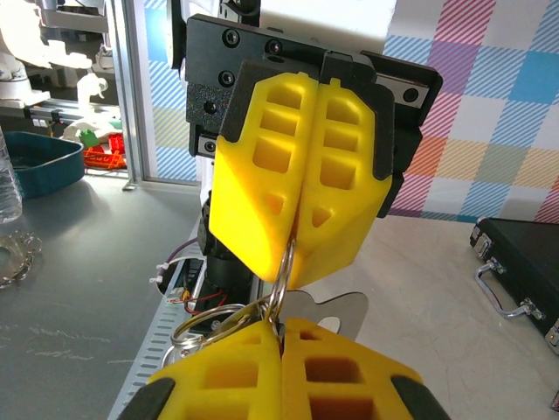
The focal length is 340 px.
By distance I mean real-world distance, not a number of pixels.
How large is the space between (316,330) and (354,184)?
39 mm

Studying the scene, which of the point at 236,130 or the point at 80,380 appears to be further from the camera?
the point at 80,380

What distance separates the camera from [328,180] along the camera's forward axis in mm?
97

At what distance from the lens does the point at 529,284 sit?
49.0cm

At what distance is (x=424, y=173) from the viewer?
74.8cm

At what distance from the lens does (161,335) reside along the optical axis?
16.44 inches

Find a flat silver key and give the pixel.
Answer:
(341, 309)

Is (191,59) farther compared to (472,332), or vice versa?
(472,332)

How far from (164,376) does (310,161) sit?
2.42 inches

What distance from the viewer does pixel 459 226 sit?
2.363ft

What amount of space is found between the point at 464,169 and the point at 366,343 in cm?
49.3

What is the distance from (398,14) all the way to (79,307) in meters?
0.682

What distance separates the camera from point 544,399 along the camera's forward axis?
1.288ft

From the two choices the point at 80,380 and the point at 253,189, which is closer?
the point at 253,189

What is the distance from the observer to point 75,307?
440 mm

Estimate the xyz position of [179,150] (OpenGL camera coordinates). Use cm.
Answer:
(-20.7, 13.0, -73.9)

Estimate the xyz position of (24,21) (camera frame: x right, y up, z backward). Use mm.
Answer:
(-645, 488, -878)

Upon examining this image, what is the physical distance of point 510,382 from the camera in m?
0.406
